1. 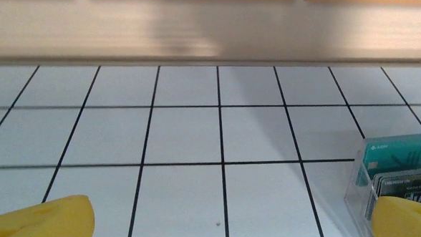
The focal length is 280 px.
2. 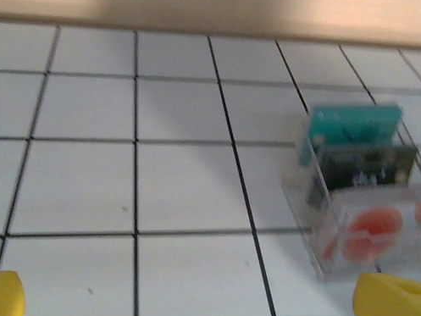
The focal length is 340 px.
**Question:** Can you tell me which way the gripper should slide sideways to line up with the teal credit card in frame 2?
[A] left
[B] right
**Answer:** [B] right

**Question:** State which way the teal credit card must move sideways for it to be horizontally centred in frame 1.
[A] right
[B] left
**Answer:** [B] left

